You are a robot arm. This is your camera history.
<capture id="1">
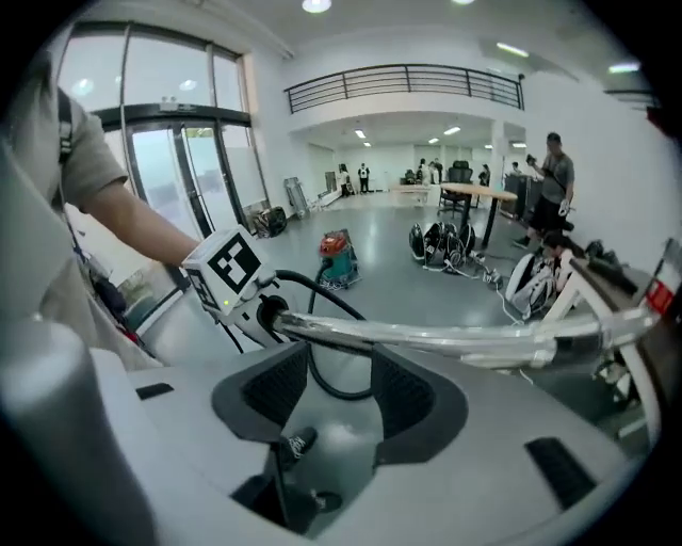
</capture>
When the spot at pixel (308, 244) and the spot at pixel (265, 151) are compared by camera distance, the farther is the spot at pixel (265, 151).
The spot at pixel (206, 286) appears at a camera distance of 0.14 m.
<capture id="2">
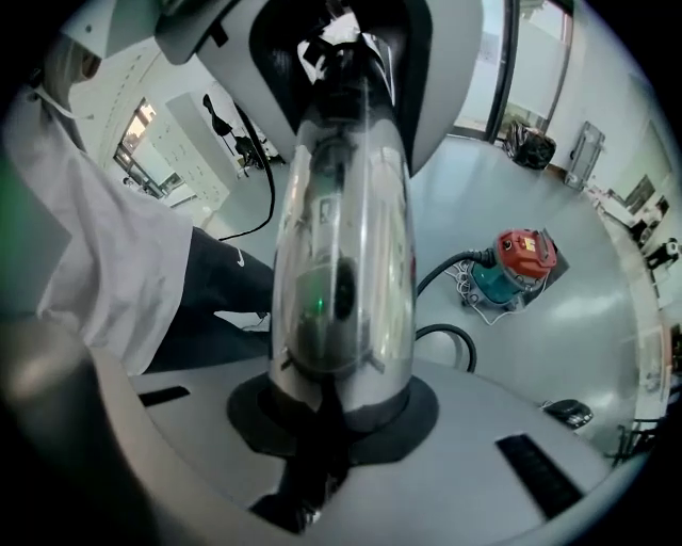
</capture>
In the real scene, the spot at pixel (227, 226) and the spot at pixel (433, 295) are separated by 2.10 m, point to point.
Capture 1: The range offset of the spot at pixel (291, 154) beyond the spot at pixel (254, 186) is 0.68 m.
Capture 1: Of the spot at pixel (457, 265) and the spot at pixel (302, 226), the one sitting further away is the spot at pixel (302, 226).
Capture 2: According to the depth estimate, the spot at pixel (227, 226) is 1.65 m from the camera.
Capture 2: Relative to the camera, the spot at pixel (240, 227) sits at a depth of 1.57 m.
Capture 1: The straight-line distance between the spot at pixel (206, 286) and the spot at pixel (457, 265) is 1.94 m.
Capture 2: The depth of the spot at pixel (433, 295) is 0.85 m.
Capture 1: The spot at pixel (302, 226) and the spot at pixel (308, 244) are 1.20 m apart.
